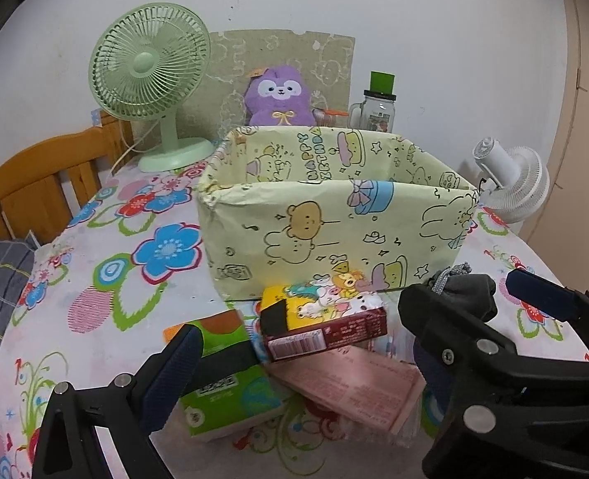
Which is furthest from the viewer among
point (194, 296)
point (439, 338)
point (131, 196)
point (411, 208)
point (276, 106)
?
point (276, 106)

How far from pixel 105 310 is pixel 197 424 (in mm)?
146

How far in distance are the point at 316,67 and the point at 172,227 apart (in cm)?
51.1

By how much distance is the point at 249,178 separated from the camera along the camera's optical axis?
0.920 feet

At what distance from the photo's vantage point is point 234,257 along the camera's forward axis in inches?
6.04

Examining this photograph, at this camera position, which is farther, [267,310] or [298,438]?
[267,310]

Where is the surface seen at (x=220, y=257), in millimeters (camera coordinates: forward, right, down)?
(155, -46, 11)

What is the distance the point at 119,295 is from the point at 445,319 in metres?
0.243

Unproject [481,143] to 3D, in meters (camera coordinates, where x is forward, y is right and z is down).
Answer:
(0.585, 0.564, -0.304)

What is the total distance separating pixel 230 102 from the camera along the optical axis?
540mm

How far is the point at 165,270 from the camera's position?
8.54 inches

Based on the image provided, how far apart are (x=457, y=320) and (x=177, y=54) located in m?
0.454

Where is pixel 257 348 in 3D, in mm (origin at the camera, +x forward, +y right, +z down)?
(137, -22, 63)

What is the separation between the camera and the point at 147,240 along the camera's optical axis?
0.254 metres

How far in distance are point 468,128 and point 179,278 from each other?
2.982 feet

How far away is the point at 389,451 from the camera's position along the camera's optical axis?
0.101 m

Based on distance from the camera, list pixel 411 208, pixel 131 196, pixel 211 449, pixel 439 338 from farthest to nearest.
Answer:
pixel 131 196 > pixel 411 208 > pixel 211 449 > pixel 439 338

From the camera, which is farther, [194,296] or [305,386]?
[194,296]

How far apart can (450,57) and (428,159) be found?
64.2 centimetres

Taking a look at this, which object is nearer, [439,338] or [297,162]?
[439,338]

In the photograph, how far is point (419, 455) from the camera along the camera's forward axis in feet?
0.312

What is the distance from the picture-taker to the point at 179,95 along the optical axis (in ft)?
1.151

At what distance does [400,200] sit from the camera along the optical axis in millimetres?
143
